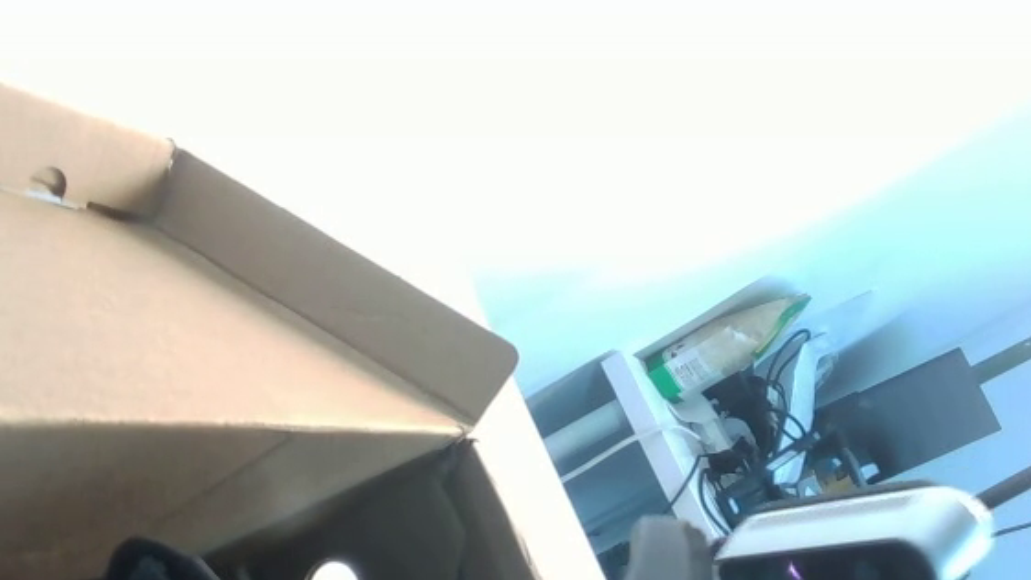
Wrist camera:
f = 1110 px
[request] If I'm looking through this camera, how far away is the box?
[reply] Approx. 1 ft.
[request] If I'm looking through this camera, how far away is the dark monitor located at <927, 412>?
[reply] Approx. 7 ft.
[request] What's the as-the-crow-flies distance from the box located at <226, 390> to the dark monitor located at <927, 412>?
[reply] Approx. 6 ft.
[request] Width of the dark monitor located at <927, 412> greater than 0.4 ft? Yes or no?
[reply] Yes.
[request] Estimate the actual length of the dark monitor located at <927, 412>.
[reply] Approx. 1 ft.
